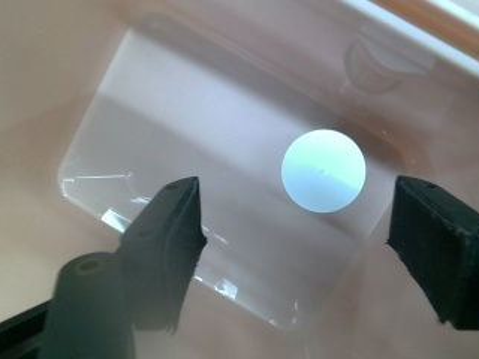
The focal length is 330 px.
Planning a pinch grasp on the round white cap: how wide is it?
Answer:
~0.039 m
What's the depth to the round white cap?
Answer:
~0.155 m
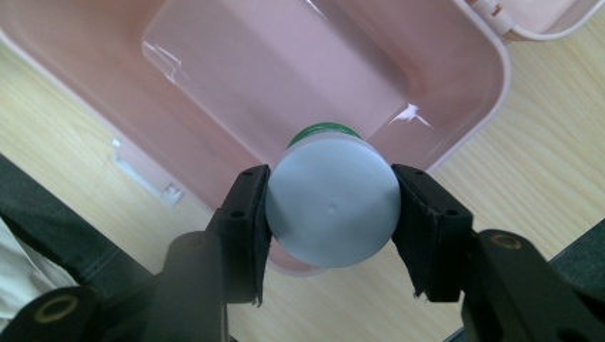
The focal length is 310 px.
Planning a pinch grasp on the capped bottle: how wide is it?
Answer:
~0.039 m
What's the depth to the capped bottle?
Answer:
~0.089 m
